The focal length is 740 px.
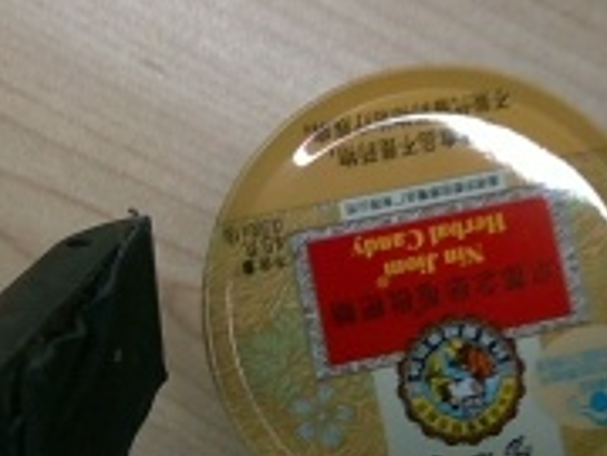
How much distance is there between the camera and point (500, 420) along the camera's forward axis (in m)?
0.098

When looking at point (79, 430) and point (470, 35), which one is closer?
point (79, 430)

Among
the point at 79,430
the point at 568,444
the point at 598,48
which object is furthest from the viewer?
the point at 598,48

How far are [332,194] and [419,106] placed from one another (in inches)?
0.69

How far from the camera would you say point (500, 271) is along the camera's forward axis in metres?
0.099

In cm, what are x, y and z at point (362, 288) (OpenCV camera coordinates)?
(0.8, 0.8, 10.1)

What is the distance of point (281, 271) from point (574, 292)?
4.1cm

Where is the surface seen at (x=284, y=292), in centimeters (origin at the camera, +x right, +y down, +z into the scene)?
(-0.2, 0.9, 10.2)

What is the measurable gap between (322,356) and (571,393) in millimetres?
35

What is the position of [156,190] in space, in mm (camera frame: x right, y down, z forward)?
(-26, -7, 134)

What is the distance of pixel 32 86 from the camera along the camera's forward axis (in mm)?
136

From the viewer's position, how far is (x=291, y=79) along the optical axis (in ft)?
0.440

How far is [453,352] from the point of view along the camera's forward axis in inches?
3.90

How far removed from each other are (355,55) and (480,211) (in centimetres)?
4.7

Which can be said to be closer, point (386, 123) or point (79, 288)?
point (79, 288)

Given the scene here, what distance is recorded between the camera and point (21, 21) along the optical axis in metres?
0.137

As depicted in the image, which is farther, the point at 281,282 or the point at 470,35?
the point at 470,35

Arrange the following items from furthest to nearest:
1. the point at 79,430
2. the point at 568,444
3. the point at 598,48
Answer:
the point at 598,48, the point at 568,444, the point at 79,430

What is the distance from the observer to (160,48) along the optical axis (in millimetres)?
136

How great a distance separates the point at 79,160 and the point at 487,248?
2.97 inches

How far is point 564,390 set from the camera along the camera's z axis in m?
0.098

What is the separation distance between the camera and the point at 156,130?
0.135m

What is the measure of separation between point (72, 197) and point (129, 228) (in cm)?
5.0
